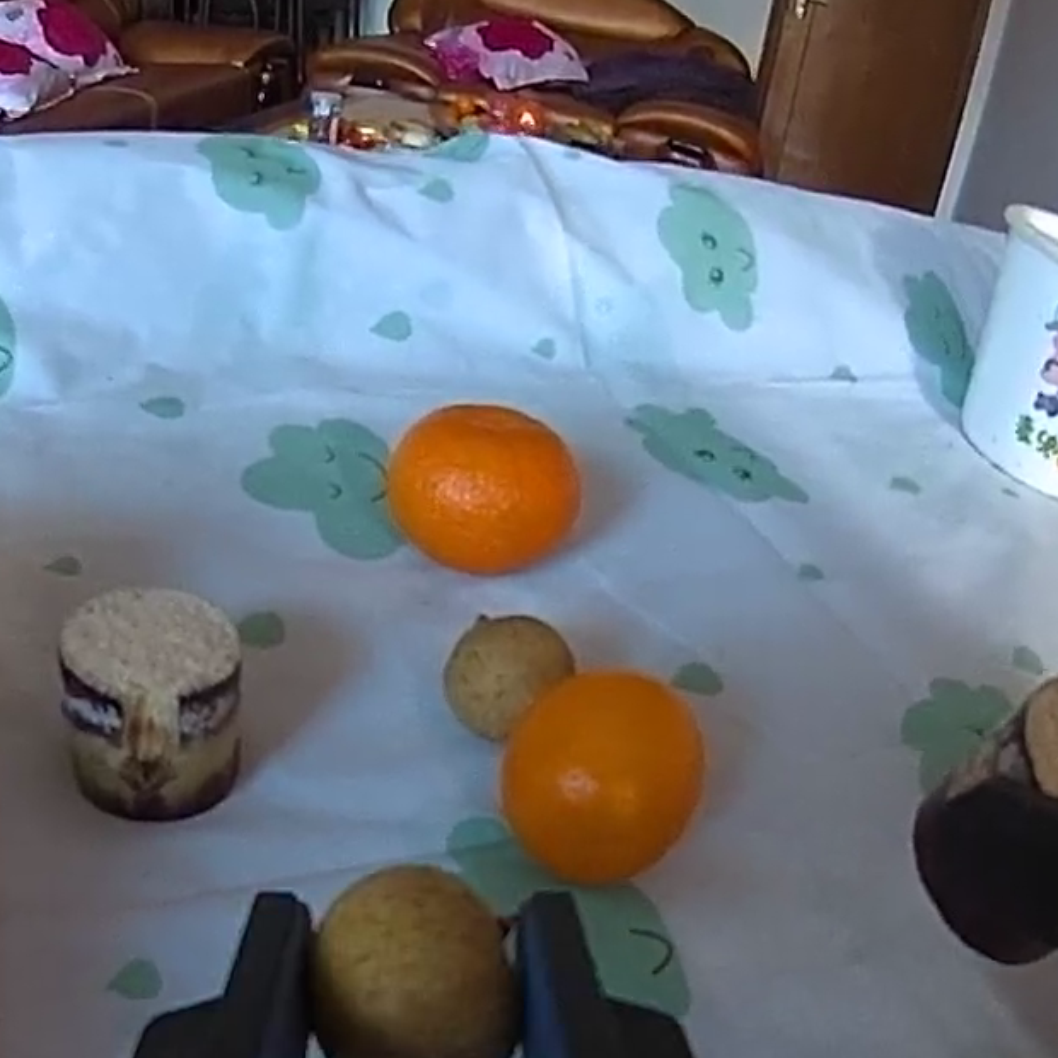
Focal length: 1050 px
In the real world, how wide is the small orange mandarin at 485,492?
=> 4.6 centimetres.
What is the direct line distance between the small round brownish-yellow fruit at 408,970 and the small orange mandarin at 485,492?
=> 15.4 centimetres.
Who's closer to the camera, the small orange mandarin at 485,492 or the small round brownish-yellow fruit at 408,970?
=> The small round brownish-yellow fruit.
